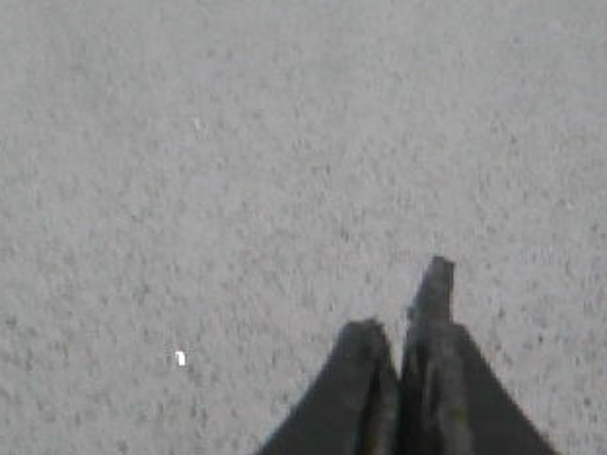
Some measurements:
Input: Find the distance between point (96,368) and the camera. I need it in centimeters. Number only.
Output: 35.9
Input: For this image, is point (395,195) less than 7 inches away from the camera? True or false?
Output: false
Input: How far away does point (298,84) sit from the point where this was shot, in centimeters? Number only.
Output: 56.9
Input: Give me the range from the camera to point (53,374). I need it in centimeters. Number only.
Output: 35.8
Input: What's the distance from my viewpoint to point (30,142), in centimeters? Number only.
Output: 51.9
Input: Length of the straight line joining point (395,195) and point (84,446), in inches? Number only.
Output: 7.5
